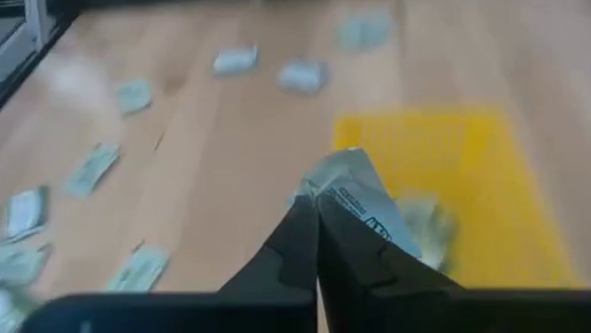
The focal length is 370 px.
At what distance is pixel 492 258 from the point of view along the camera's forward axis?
0.252m

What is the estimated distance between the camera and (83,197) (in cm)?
32.7

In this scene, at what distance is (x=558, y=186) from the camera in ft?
0.952

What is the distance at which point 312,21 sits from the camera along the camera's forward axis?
1.549 ft

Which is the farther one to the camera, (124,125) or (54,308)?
(124,125)

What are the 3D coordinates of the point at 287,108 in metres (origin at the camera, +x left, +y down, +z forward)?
(0.009, -0.058, 0.374)

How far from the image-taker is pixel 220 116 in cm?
37.7

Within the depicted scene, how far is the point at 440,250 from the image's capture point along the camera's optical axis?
25.8cm

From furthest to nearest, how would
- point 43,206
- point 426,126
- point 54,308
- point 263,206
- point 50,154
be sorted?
point 50,154, point 43,206, point 263,206, point 426,126, point 54,308

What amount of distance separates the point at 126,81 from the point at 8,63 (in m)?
0.197

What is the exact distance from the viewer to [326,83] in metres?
0.393

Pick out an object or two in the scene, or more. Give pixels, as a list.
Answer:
- sachet (363, 194)

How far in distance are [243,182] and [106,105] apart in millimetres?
209

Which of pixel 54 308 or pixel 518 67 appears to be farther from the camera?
pixel 518 67

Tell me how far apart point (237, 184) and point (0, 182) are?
245mm

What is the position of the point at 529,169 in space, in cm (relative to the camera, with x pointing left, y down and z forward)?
(-18.2, 0.2, 30.2)

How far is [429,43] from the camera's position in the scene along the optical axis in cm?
41.8

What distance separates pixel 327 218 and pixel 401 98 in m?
0.306
